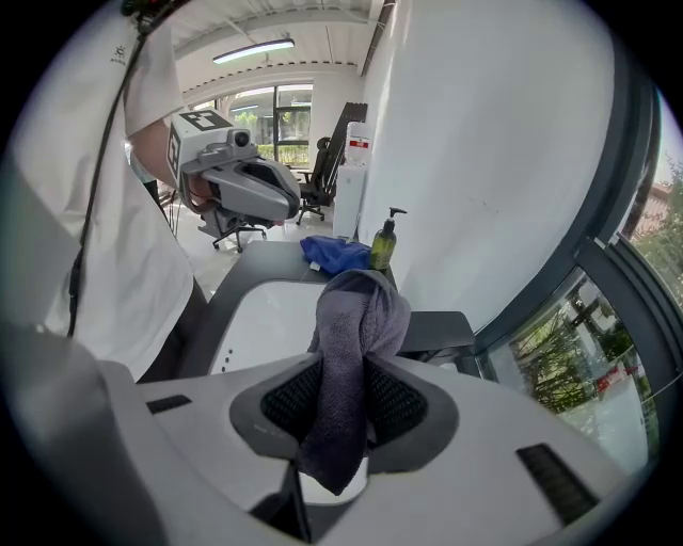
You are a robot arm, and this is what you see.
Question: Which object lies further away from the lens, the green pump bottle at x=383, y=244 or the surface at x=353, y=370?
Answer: The green pump bottle at x=383, y=244.

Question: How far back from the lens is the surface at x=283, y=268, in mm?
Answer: 444 mm.

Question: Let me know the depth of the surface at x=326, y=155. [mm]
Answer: 1804 mm.

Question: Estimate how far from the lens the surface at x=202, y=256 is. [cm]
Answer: 166.1 cm.

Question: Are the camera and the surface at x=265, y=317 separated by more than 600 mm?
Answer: No.

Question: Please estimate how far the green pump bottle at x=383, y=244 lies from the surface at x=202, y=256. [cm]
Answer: 230.8 cm.

